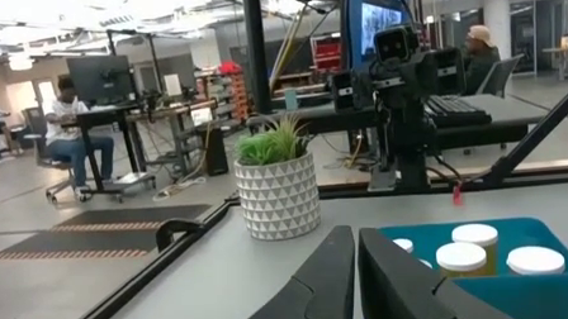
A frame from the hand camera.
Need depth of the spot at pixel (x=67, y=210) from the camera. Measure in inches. 134.8 inches
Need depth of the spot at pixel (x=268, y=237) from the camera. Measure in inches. 21.4 inches
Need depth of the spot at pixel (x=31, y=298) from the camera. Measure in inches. 84.8 inches
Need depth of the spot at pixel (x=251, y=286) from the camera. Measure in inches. 17.5 inches
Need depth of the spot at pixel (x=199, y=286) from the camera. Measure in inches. 18.3 inches
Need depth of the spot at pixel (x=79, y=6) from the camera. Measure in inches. 166.7 inches
